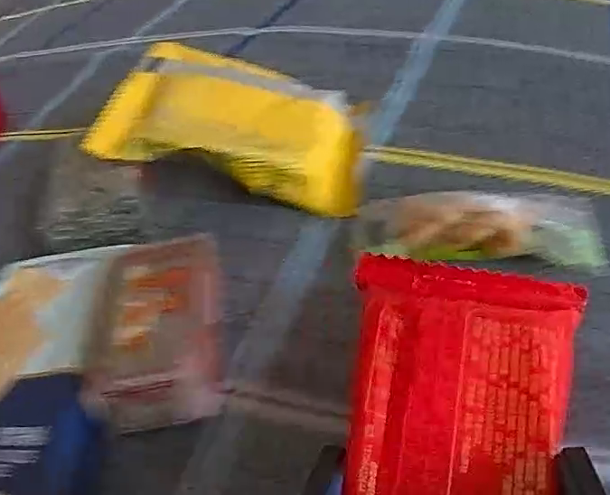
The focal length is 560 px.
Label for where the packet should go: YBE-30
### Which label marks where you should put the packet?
The packet should go to the place labelled YBE-30.

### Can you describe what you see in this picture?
Several packets, including a bright red one close to my gripper and a yellow one further back, are on a dark grey surface with coloured lines across it.

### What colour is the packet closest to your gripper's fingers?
The packet closest to my gripper's fingers is red.

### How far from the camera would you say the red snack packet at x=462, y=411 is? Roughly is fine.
4 inches

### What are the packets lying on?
A dark grey surface with coloured lines

